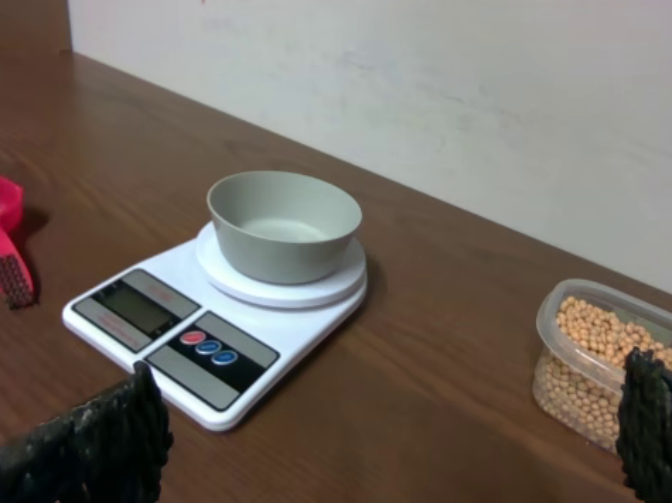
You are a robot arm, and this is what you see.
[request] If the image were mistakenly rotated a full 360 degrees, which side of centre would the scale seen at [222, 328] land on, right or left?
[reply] left
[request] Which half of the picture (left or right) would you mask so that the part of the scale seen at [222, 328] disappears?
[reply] left
